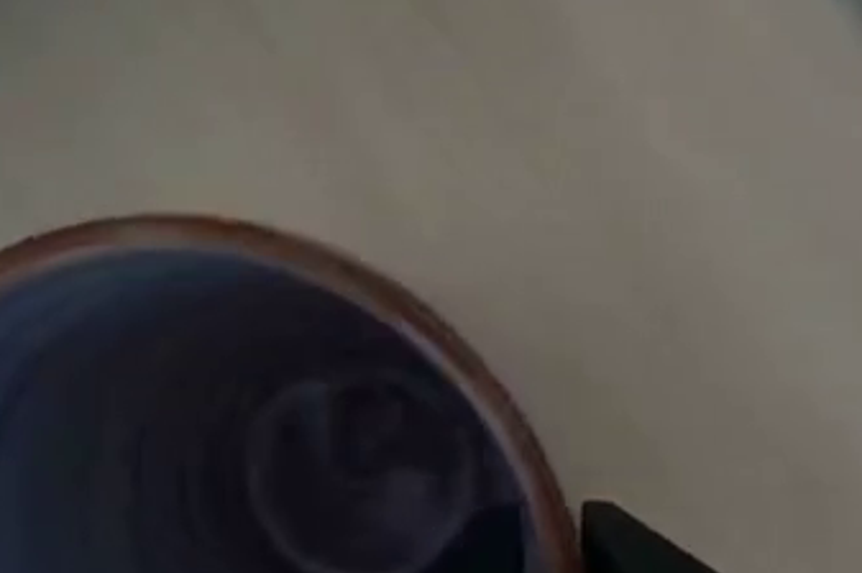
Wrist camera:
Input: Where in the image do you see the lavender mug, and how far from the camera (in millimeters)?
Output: column 177, row 497, 146 millimeters
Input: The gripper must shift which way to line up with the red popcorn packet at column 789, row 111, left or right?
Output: No red popcorn packet in view, so I can't say.
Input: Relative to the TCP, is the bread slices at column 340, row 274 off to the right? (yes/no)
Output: The camera can't see the bread slices from here.
